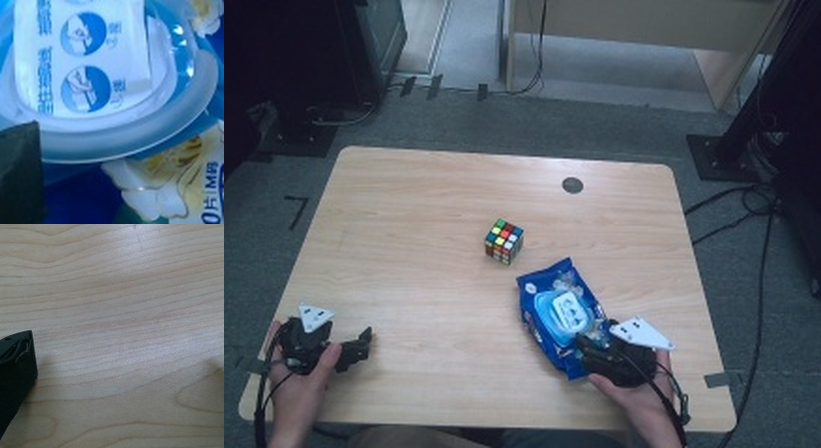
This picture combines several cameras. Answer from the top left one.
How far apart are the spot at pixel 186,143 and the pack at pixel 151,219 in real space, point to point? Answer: The distance is about 0.028 metres.
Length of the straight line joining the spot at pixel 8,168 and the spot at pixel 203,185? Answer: Roughly 0.076 metres in a straight line.
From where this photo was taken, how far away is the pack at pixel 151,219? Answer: That's 0.130 metres.
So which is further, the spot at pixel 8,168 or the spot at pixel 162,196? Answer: The spot at pixel 162,196 is further away.
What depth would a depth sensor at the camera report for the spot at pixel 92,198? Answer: 0.126 metres.
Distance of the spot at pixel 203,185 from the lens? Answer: About 0.133 metres from the camera.
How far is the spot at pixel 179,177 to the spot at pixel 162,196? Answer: 0.009 metres
